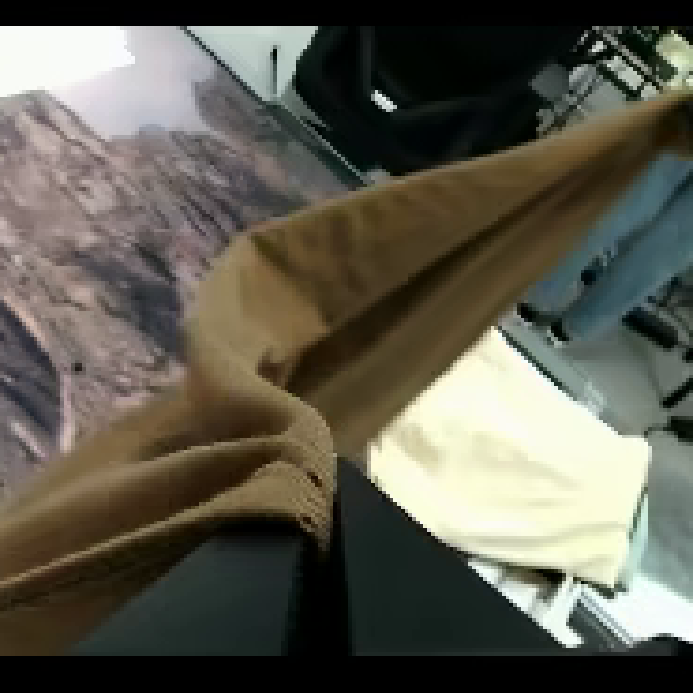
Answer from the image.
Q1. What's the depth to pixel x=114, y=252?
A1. 0.957 m

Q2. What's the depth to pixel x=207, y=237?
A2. 1.047 m

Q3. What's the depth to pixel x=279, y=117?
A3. 1.298 m

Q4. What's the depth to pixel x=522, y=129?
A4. 2.181 m

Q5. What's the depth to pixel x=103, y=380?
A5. 0.841 m

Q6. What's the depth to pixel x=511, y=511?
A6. 0.957 m

